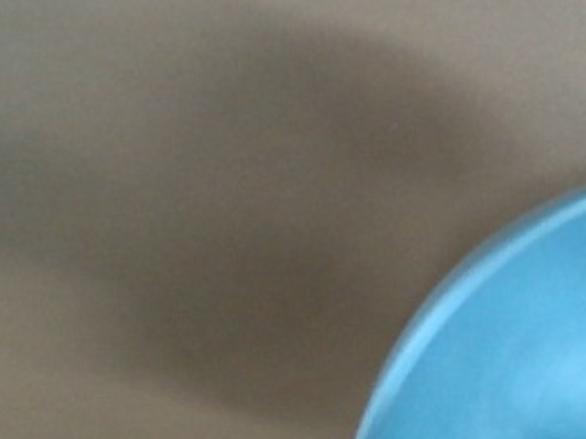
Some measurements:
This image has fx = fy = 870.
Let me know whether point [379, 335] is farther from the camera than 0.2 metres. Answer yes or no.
yes
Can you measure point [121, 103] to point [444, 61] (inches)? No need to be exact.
4 inches
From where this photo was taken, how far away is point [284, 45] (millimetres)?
281 millimetres
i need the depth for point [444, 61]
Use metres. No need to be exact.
0.28 metres
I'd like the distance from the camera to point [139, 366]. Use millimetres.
313 millimetres
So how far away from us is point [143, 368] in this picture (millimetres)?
313 millimetres
